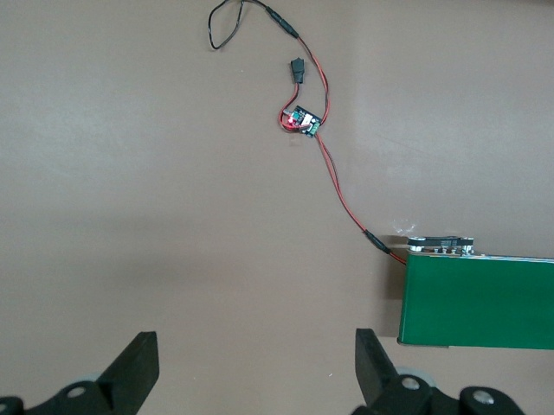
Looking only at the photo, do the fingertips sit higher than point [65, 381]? Yes.
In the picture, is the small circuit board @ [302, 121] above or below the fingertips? Above.
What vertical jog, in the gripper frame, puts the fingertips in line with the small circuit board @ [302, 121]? 0.177 meters up.
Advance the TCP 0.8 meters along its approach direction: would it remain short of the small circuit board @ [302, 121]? No.
